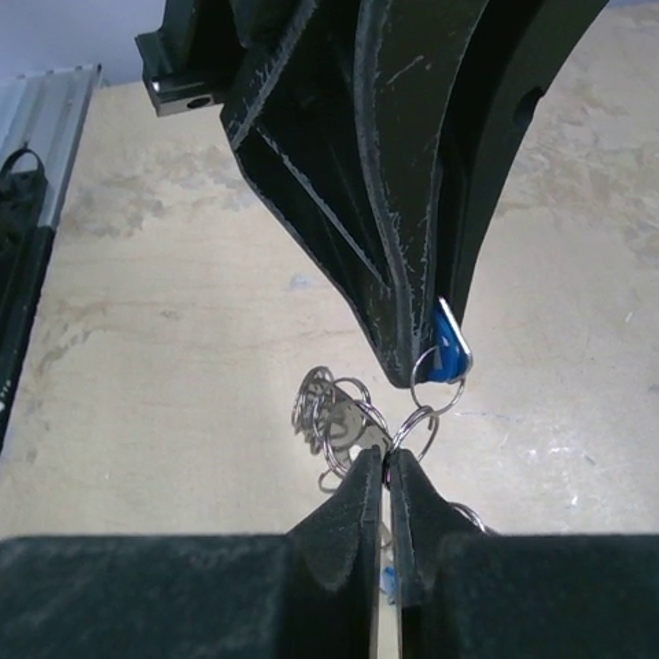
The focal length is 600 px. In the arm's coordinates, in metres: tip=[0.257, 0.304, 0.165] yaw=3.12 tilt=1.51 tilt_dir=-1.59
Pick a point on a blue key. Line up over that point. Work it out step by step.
Blue key: pixel (449, 354)
Where the gripper would land: (407, 614)
Error right in the picture ~ 0.017 m
Error up in the picture ~ 0.019 m
Picture right, in the arm's axes = (cos(yaw), sin(yaw)) = (cos(3.12), sin(3.12)) = (-1.000, 0.022)
Picture up, in the arm's axes = (-sin(yaw), cos(yaw)) = (-0.022, -1.000)
Move = error right * picture right + error up * picture up = 0.017 * (-1.000, 0.022) + 0.019 * (-0.022, -1.000) = (-0.017, -0.019) m
Target = tip + move = (0.257, 0.304) + (-0.017, -0.019) = (0.240, 0.285) m
Distance to move = sqrt((-0.017)**2 + (-0.019)**2) = 0.025 m
Lined up before the move (within 0.02 m)? 0.025 >= 0.02, so no
